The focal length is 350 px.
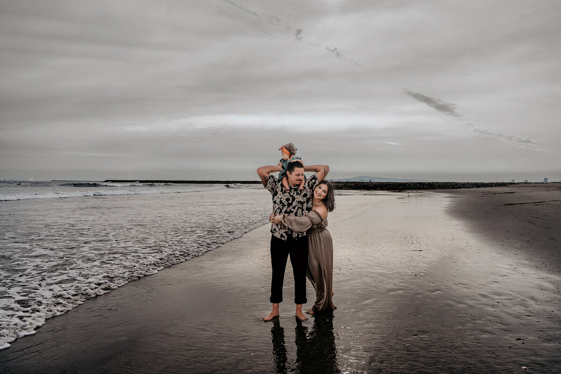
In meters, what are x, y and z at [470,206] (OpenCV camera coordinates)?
(11.67, 1.19, 21.34)

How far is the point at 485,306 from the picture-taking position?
16.0 feet

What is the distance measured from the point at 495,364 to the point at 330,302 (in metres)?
2.04

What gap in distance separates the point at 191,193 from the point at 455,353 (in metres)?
46.5

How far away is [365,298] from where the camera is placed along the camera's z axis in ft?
17.3

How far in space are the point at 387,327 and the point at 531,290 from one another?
3.03 meters

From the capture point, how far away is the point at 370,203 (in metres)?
27.0

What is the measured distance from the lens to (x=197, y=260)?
27.3 feet

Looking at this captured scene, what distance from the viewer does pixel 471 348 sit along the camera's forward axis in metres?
3.65

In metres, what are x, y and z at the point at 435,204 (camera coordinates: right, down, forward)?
(10.98, 1.21, 24.70)

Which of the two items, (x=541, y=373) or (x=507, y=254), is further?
(x=507, y=254)

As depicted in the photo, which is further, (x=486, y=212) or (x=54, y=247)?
(x=486, y=212)

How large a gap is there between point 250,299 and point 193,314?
37.6 inches

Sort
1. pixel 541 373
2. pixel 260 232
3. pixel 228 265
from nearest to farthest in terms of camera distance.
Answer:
pixel 541 373
pixel 228 265
pixel 260 232

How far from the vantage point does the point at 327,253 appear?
15.8 ft

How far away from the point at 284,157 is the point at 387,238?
7.16m

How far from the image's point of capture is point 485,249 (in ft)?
28.8

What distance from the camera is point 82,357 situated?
3.61 metres

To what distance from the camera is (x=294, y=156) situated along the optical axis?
452cm

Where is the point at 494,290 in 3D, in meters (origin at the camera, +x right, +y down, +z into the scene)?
(3.45, 1.66, 5.59)

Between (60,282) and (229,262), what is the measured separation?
10.9ft

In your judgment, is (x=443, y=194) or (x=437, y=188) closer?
(x=443, y=194)

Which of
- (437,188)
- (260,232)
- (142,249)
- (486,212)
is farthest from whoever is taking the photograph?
(437,188)
